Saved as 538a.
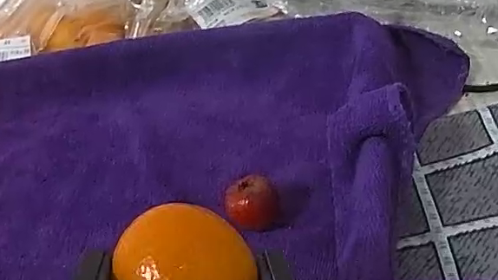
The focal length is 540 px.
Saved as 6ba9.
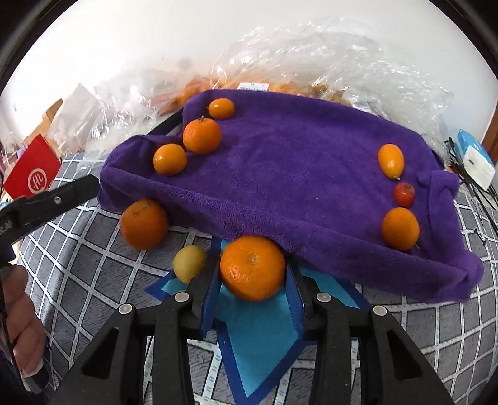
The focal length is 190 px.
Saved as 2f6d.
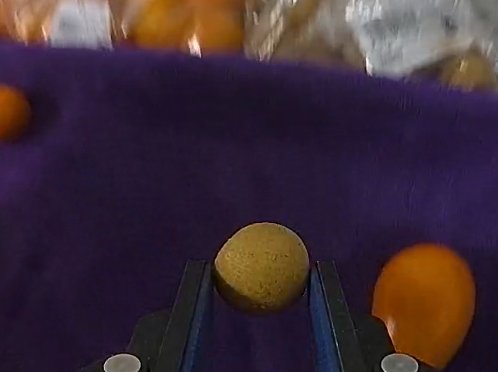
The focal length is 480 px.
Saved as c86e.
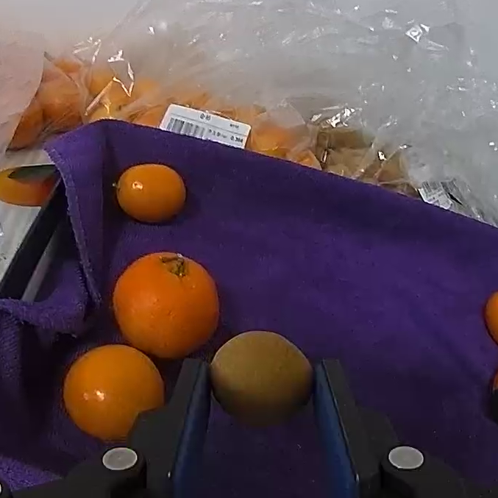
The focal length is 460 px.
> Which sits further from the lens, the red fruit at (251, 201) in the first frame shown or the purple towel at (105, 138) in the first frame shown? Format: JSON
{"result": "purple towel"}
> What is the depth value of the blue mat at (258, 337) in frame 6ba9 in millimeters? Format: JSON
{"result_mm": 100}
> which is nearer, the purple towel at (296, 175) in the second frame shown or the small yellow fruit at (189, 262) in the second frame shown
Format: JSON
{"result": "small yellow fruit"}
